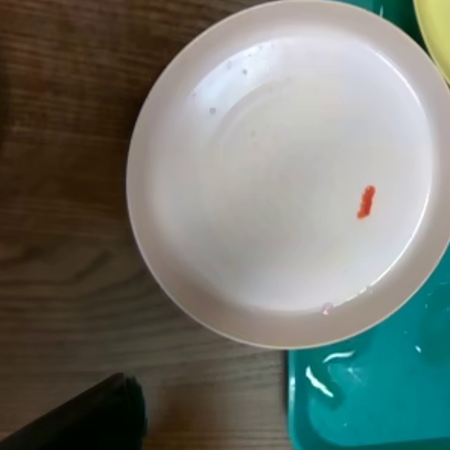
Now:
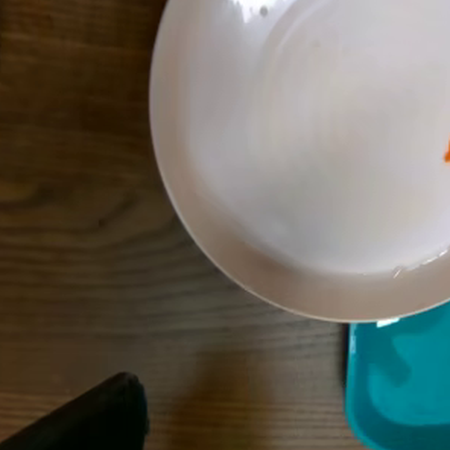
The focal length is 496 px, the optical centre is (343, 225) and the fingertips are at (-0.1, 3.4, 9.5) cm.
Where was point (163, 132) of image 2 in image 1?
[136, 200]
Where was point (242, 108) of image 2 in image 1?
[197, 181]
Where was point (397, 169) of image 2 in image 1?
[321, 225]
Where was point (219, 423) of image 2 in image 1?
out of view
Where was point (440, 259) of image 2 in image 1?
[360, 296]
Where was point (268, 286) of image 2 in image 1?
[221, 322]
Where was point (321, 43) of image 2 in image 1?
[257, 132]
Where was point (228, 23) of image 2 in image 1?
[186, 119]
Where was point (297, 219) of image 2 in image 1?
[242, 267]
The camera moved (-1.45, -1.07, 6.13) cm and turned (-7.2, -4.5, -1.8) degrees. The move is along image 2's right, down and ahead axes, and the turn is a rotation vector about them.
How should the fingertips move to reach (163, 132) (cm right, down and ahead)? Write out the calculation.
Match in image 1: (136, 200)
Lens distortion: small, but the parallax is too slight for a reliable depth
Depth ~ 20.0 cm
Right of the camera = (x - centre x) * depth / focal length = (163 - 343) * 20.0 / 496 = -7.3 cm
Down from the camera = (y - centre y) * depth / focal length = (132 - 225) * 20.0 / 496 = -3.8 cm
From the fingertips = (right, down, depth) - fingertips = (-7.3, -3.8, 20.0) - (-0.1, 3.4, 9.5) = (-7.2, -7.2, 10.5) cm
Between the fingers? no
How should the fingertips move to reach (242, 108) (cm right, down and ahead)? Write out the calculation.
Match in image 1: (197, 181)
Lens distortion: small
With the camera's turn undone = (197, 181) rotated by (7.2, 4.5, 1.8) degrees = (238, 115)
Parallax in y = 115 - 108 = 7 px, too small to triangulate
Depth ~ 21.1 cm
Right of the camera = (x - centre x) * depth / focal length = (242 - 343) * 21.1 / 496 = -4.3 cm
Down from the camera = (y - centre y) * depth / focal length = (108 - 225) * 21.1 / 496 = -5.0 cm
From the fingertips = (right, down, depth) - fingertips = (-4.3, -5.0, 21.1) - (-0.1, 3.4, 9.5) = (-4.2, -8.4, 11.6) cm
Between the fingers? no
